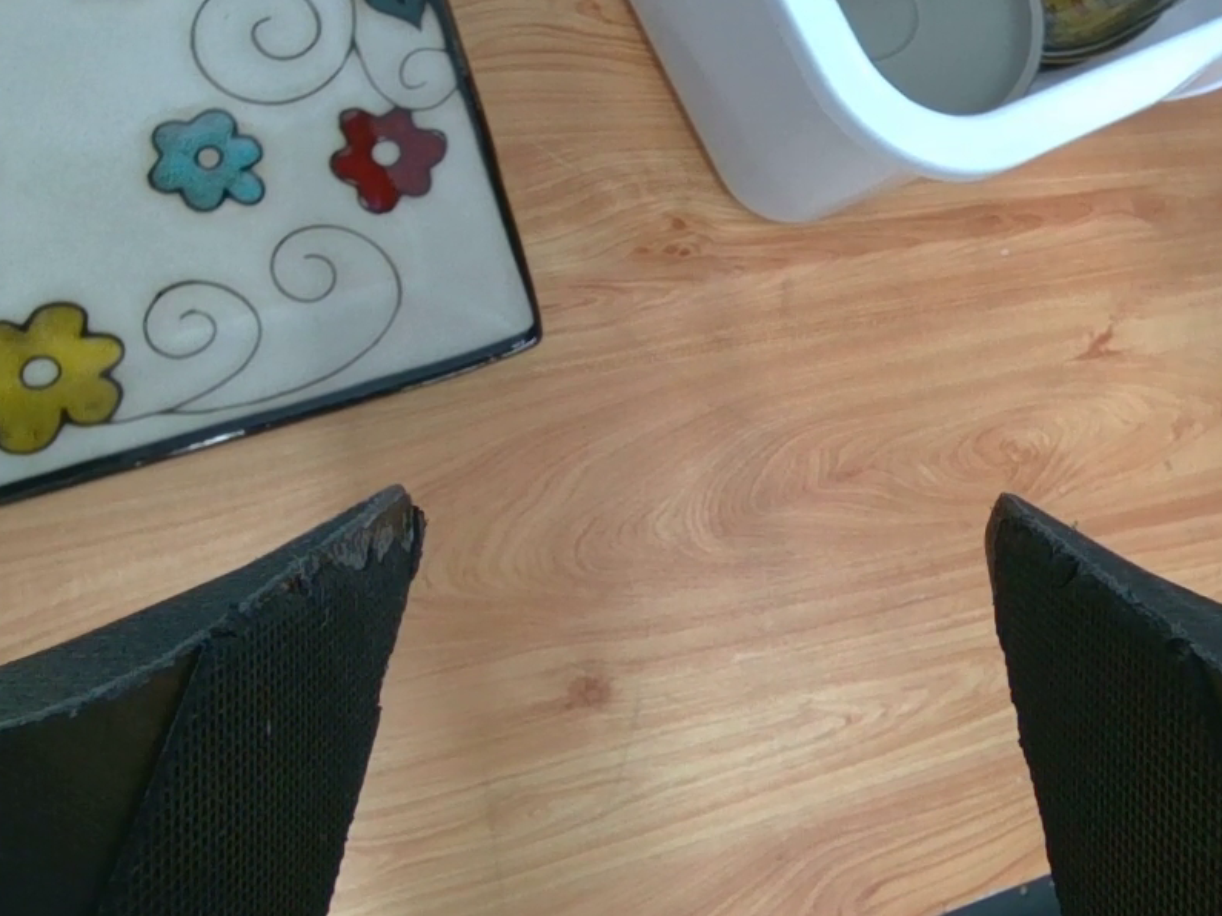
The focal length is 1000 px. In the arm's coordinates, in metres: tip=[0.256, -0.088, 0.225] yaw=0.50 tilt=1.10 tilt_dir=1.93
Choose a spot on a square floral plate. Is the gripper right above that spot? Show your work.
Square floral plate: at (100, 174)
Where the gripper would land: (533, 560)
Offset right in the picture ~ -0.148 m
Offset up in the picture ~ 0.119 m
Picture right, in the arm's axes = (cos(yaw), sin(yaw)) = (cos(0.50), sin(0.50)) = (0.878, 0.479)
Picture up, in the arm's axes = (-sin(yaw), cos(yaw)) = (-0.479, 0.878)
Move = offset right * picture right + offset up * picture up = -0.148 * (0.878, 0.479) + 0.119 * (-0.479, 0.878) = (-0.187, 0.034) m
New position = tip + move = (0.256, -0.088) + (-0.187, 0.034) = (0.069, -0.054) m
Distance to move = sqrt((-0.187)**2 + 0.034**2) = 0.190 m
Lined up (within 0.02 m)? 0.190 >= 0.02, so no
